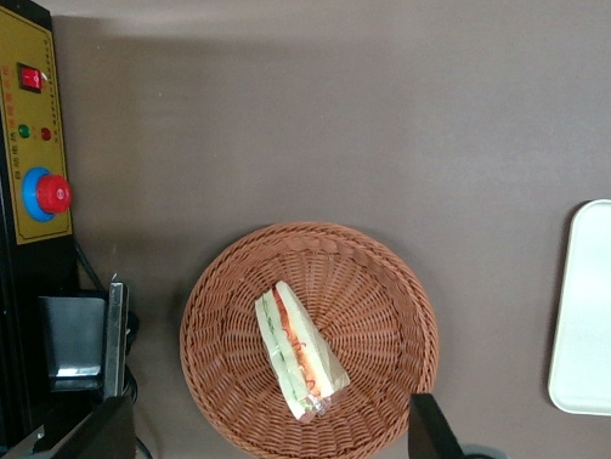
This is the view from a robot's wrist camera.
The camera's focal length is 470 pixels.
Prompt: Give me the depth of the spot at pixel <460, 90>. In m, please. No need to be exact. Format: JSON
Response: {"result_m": 0.54}

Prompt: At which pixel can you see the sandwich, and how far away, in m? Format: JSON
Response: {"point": [301, 353], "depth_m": 0.49}

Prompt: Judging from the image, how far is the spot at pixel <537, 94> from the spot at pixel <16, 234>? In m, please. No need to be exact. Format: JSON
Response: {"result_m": 0.58}

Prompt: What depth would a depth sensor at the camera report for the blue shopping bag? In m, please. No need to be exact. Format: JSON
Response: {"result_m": null}

